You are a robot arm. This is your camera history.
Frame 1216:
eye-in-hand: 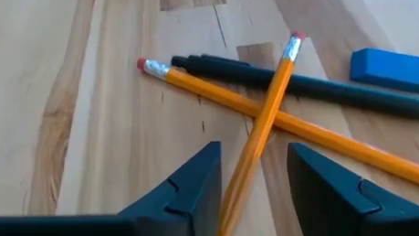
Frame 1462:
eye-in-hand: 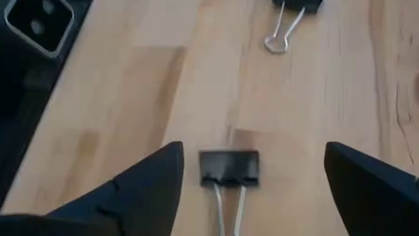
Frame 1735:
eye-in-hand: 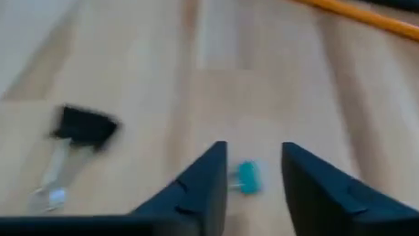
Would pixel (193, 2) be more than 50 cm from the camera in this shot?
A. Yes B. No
B.

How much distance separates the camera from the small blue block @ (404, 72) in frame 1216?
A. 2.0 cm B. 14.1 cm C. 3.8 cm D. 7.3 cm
B.

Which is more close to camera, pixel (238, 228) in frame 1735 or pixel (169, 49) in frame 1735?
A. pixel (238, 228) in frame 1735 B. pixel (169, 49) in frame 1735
A.

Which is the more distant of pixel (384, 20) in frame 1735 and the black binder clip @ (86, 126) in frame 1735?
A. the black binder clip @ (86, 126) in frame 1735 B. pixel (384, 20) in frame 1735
B.

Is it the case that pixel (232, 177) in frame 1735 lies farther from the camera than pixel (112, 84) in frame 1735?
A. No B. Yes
A.

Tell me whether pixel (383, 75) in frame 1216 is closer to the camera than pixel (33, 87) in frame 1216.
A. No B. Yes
B.

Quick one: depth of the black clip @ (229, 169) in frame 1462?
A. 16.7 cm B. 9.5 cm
A.

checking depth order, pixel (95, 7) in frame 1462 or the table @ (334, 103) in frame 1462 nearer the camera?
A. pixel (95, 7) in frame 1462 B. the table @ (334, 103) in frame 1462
B.

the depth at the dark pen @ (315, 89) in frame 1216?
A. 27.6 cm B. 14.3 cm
B.

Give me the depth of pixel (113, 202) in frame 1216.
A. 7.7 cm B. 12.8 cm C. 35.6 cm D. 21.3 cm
B.

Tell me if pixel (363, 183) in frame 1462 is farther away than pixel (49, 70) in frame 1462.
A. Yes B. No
B.

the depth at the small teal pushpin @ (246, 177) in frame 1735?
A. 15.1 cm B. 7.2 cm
A.

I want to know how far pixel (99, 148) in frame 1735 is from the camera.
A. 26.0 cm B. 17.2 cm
B.

